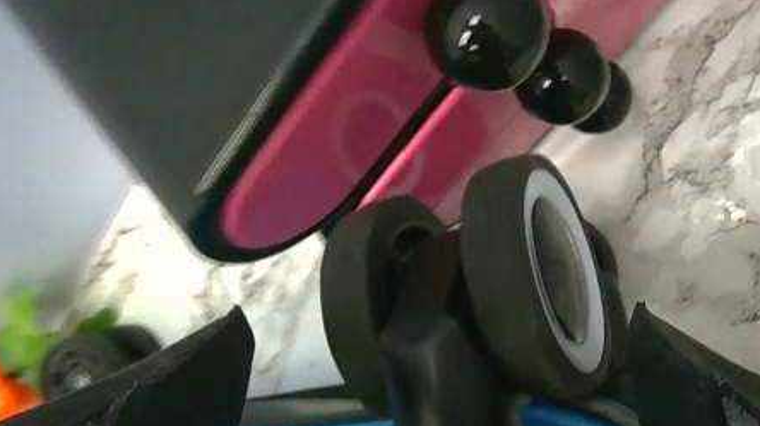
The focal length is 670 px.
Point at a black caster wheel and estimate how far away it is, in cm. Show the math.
Location: (526, 257)
Opposite edges: (495, 165), (571, 398)
Apparent span = √((571 - 495)² + (398 - 165)²) = 245 px
Physical span ≈ 5.5 cm
Distance from the camera = focal length · physical span / apparent span = 670 · 5.5 / 245 = 15.0 cm
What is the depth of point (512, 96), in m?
0.241
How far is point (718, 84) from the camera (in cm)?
28.4
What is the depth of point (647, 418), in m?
0.136
